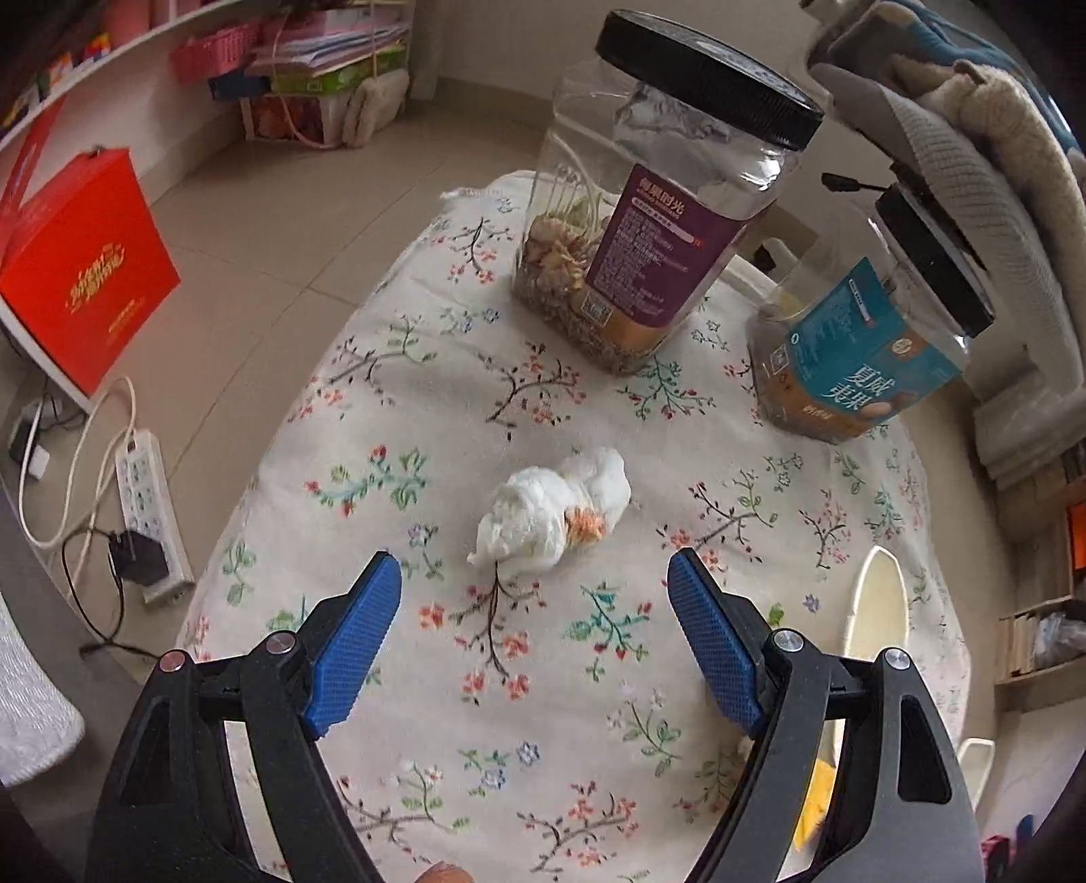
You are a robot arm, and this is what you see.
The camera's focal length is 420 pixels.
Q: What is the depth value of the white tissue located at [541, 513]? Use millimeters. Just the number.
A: 140
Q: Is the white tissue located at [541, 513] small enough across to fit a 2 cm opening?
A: No
